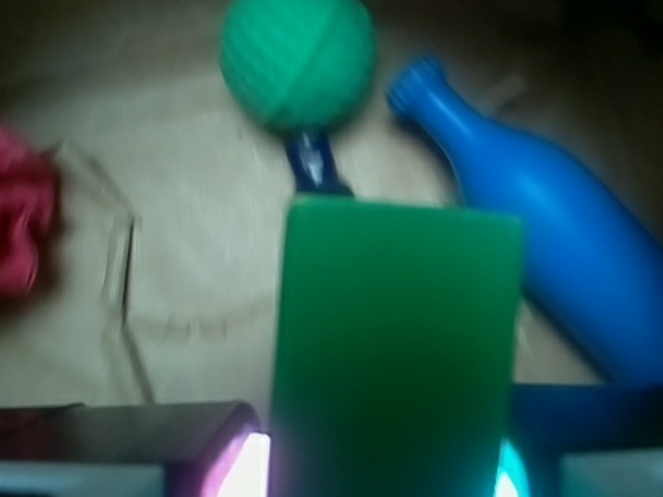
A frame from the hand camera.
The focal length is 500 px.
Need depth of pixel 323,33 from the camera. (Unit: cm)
The depth of pixel 323,33 is 11.9 centimetres.
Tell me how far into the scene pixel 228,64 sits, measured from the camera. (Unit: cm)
Pixel 228,64 appears at a camera distance of 12.7 centimetres.
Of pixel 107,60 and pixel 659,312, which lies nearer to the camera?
The nearer to the camera, of pixel 107,60 and pixel 659,312, is pixel 659,312.
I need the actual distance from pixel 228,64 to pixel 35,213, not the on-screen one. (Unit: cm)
The segment joining pixel 228,64 and pixel 35,213 has a length of 6.3 centimetres.
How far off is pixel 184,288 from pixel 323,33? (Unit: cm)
The direct distance between pixel 323,33 and pixel 184,288 works out to 7.9 centimetres.
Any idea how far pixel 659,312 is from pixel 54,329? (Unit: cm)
Between pixel 659,312 and pixel 54,329, the distance is 16.2 centimetres.
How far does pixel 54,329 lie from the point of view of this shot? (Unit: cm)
The camera is separated from pixel 54,329 by 14.2 centimetres.
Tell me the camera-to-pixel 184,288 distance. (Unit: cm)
Pixel 184,288 sits 14.5 centimetres from the camera.
